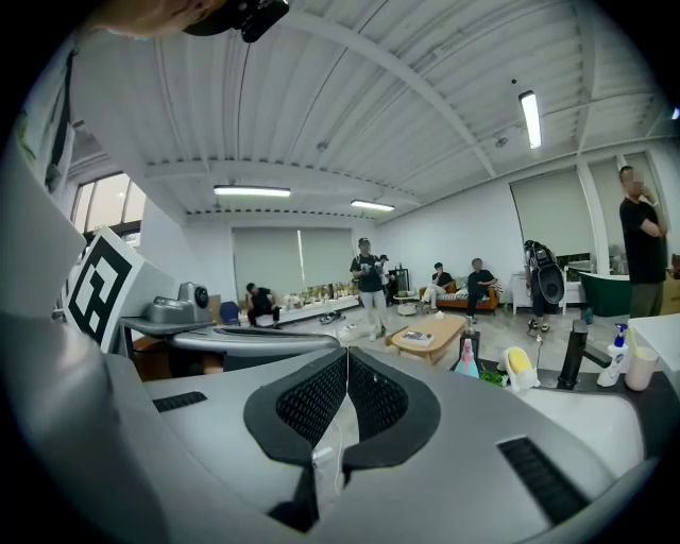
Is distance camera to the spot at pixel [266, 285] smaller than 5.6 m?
Yep
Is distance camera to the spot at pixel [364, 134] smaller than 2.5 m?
Yep
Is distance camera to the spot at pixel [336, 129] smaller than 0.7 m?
Nope
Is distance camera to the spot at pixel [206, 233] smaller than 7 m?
Yep
